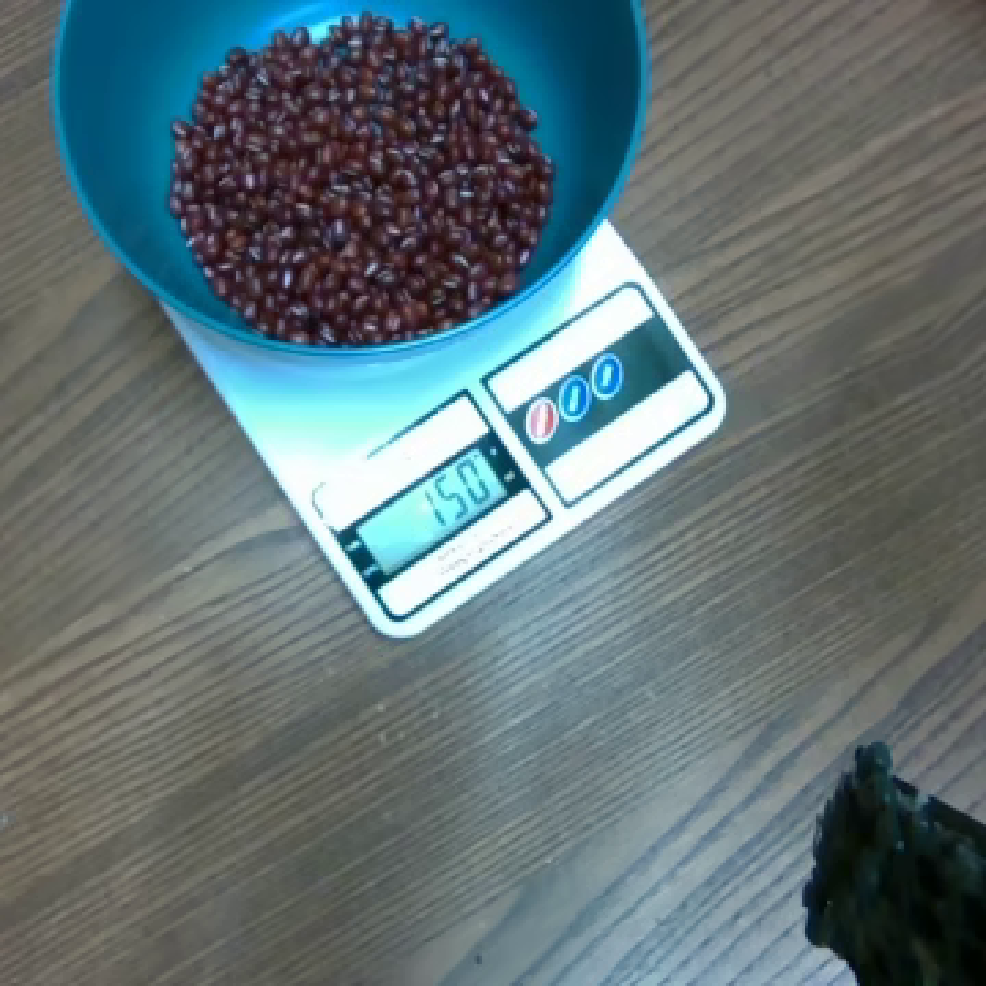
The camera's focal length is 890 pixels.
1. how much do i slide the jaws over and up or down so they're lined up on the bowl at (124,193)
8.9 centimetres to the left, 3.6 centimetres up
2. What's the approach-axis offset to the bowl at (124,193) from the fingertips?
21.5 centimetres
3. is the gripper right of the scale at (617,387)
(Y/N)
N
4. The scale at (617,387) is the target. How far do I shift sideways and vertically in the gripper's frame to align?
7.3 centimetres to the right, 3.3 centimetres down
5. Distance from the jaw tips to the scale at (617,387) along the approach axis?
23.3 centimetres
